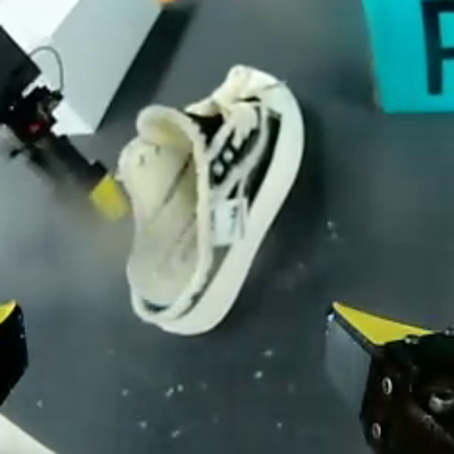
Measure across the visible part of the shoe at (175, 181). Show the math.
Real size: about 13.7 cm
Endpoints: (121, 155), (266, 227)
Size in pixels = sqrt((266 - 121)^2 + (227 - 155)^2) = 162 px
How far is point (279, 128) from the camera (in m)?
0.359
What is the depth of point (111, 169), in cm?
50.1
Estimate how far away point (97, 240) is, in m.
0.438
